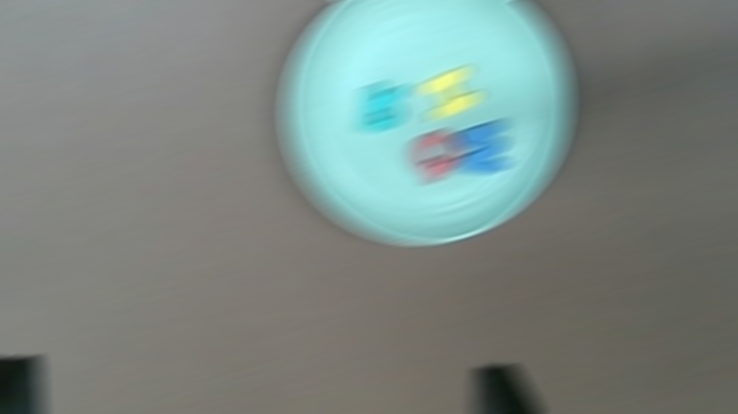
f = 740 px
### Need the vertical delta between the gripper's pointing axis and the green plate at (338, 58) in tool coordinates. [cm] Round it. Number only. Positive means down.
-8

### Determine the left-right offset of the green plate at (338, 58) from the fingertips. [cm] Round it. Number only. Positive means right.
3

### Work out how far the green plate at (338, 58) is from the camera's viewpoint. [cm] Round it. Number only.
55

